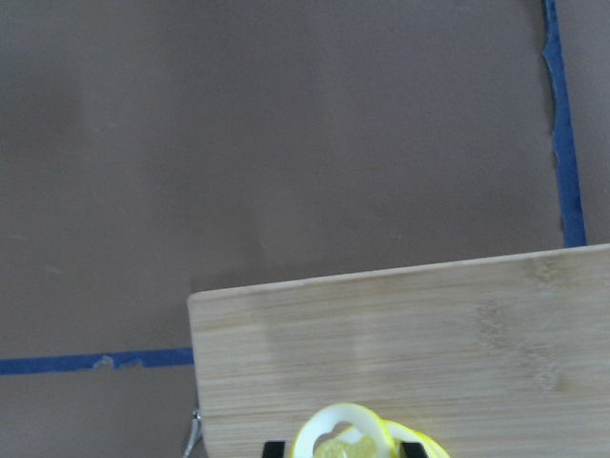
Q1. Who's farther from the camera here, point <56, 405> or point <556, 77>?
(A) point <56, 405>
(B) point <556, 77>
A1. A

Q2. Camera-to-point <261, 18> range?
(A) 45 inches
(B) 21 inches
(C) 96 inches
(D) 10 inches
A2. D

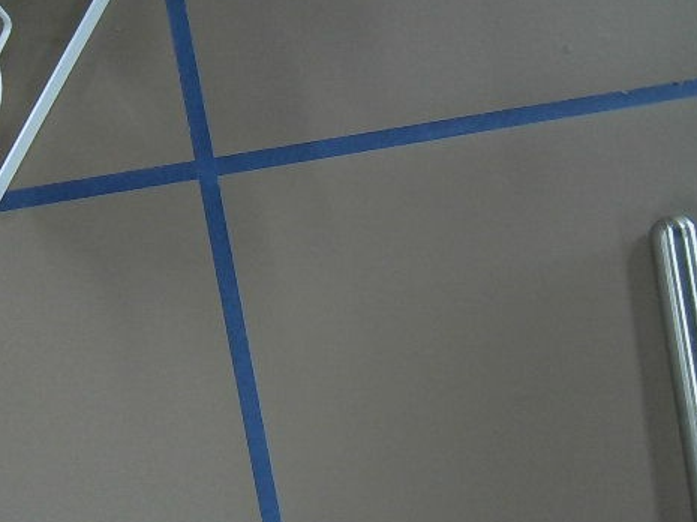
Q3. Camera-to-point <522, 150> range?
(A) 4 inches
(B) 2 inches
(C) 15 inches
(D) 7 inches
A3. C

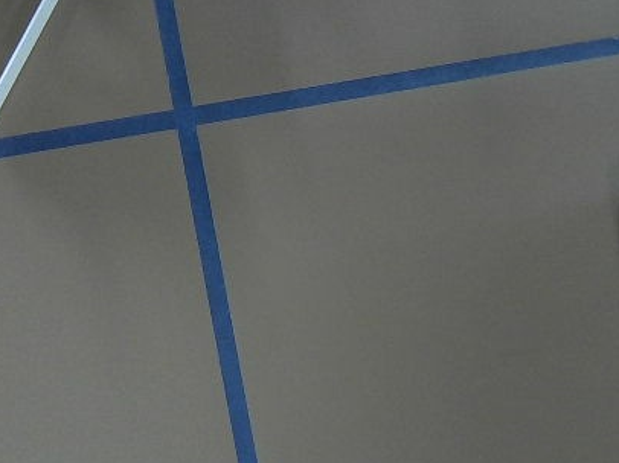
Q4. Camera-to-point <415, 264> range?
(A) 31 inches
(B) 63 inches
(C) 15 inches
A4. C

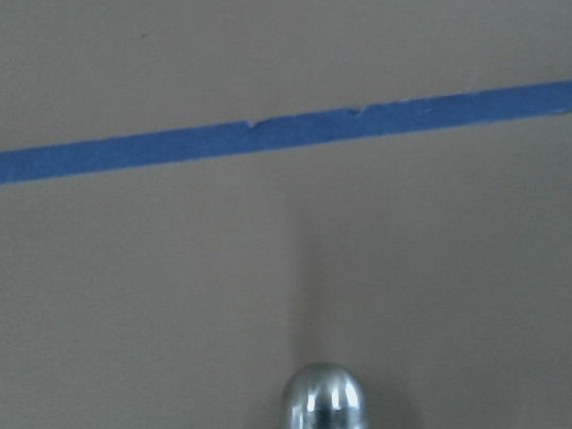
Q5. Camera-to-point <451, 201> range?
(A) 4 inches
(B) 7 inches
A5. B

